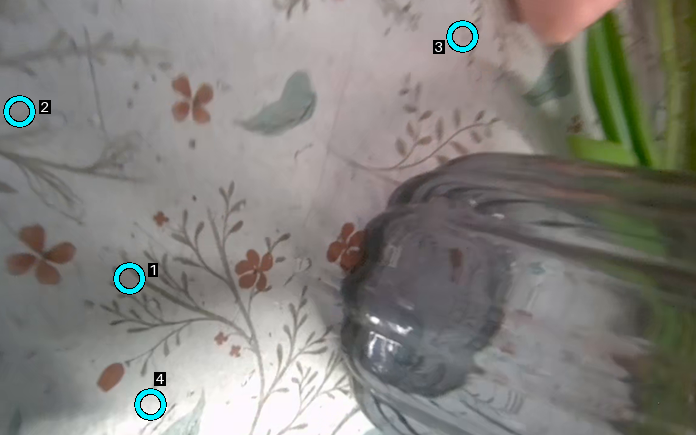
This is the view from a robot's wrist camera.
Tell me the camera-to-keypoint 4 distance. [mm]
110 millimetres
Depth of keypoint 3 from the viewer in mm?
168 millimetres
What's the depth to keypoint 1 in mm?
105 millimetres
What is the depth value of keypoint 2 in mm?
90 millimetres
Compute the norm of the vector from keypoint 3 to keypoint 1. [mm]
143 millimetres
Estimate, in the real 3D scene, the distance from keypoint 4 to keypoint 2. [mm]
80 millimetres
